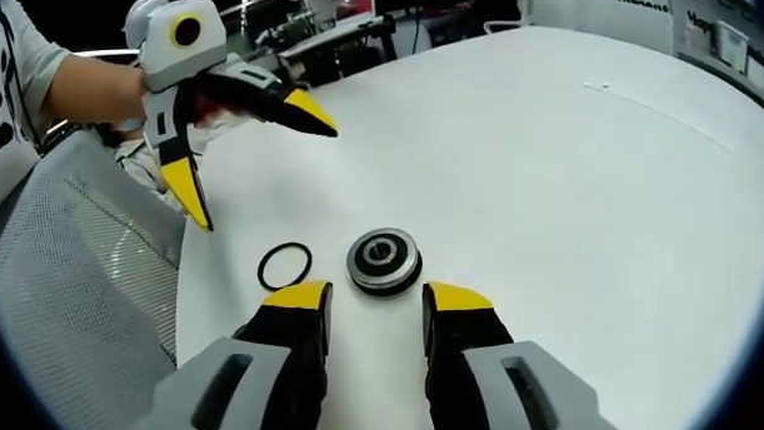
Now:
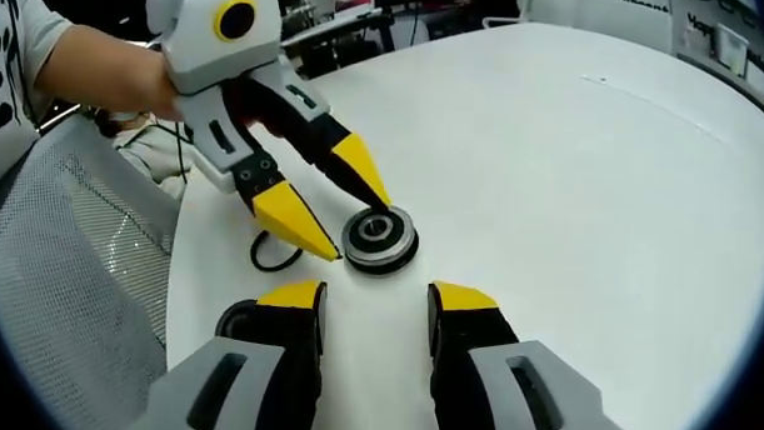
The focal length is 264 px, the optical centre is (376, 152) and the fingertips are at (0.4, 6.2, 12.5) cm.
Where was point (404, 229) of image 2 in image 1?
[408, 252]
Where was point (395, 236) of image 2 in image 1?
[399, 260]
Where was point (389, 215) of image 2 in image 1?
[393, 238]
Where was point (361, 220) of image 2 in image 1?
[366, 243]
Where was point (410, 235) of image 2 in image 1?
[414, 258]
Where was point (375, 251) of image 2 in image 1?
[380, 275]
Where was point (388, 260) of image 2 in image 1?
[393, 283]
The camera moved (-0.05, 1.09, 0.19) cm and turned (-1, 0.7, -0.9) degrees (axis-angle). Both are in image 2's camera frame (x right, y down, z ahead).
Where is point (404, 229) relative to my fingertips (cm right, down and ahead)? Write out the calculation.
In image 1: (408, 252)
Lens distortion: too large to triangulate
Depth by eye ≈ 14.0 cm
Right of the camera = (x - centre x) * depth / focal length = (404 - 376) * 14.0 / 264 = 1.5 cm
Down from the camera = (y - centre y) * depth / focal length = (229 - 152) * 14.0 / 264 = 4.1 cm
Offset = (right, down, depth) - fingertips = (1.5, 4.1, 14.0) - (0.4, 6.2, 12.5) = (1.1, -2.1, 1.5) cm
If I closed now, would that point be between the fingertips? no
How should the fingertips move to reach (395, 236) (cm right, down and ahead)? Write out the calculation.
In image 1: (399, 260)
Lens distortion: too large to triangulate
Depth by eye ≈ 13.7 cm
Right of the camera = (x - centre x) * depth / focal length = (395 - 376) * 13.7 / 264 = 1.0 cm
Down from the camera = (y - centre y) * depth / focal length = (236 - 152) * 13.7 / 264 = 4.4 cm
Offset = (right, down, depth) - fingertips = (1.0, 4.4, 13.7) - (0.4, 6.2, 12.5) = (0.6, -1.8, 1.2) cm
If I closed now, would that point be between the fingertips? maybe
